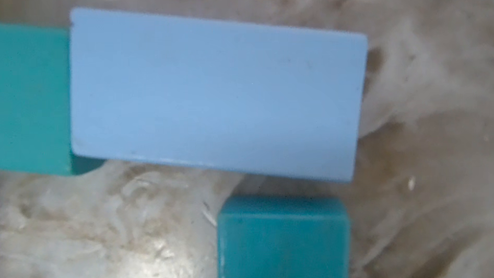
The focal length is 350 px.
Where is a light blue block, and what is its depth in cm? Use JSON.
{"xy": [234, 96], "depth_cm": 7.2}
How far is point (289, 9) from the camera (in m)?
0.083
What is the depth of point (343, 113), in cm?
7.1
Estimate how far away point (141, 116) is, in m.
0.073
